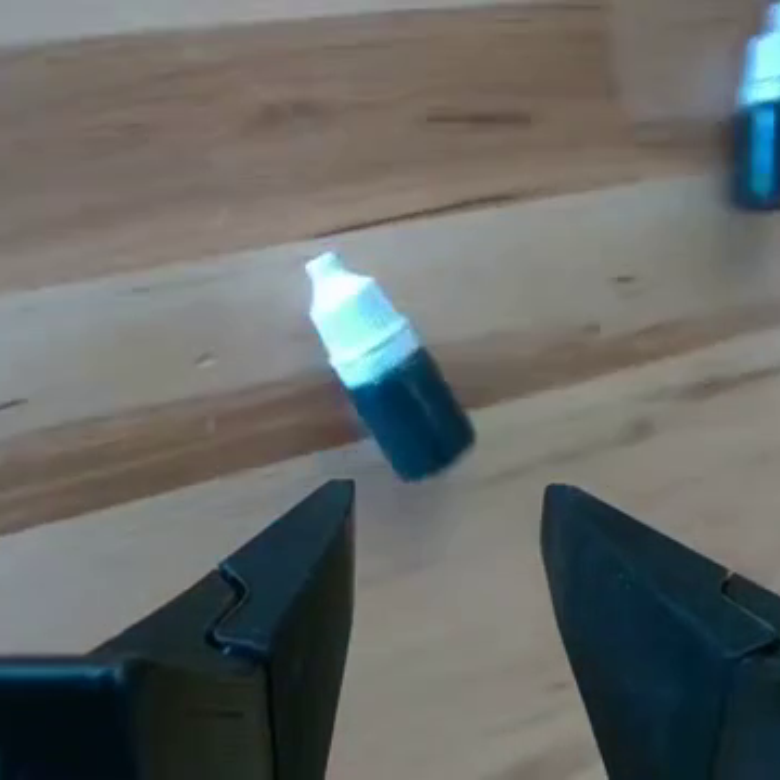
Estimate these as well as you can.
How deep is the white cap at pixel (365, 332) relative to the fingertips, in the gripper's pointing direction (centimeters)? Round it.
4
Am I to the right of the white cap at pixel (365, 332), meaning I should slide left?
yes
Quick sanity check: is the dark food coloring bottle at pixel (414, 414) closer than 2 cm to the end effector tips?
no
